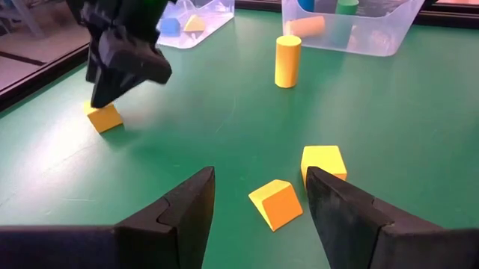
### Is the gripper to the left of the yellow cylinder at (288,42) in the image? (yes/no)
Yes.

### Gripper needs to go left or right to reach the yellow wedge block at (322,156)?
Right.

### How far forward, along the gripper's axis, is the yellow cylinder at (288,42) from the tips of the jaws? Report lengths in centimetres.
21.8 centimetres.

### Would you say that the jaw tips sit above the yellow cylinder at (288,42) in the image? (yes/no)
No.

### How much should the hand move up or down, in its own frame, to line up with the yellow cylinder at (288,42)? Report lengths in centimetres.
Up: 6.4 centimetres.

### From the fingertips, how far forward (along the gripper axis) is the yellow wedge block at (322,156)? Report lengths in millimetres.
90 millimetres.

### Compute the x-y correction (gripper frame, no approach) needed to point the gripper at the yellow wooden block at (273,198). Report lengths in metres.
Right: 0.015 metres, down: 0.056 metres.

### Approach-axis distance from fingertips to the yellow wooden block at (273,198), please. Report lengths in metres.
0.067 metres.

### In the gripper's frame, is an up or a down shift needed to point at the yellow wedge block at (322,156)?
Down.

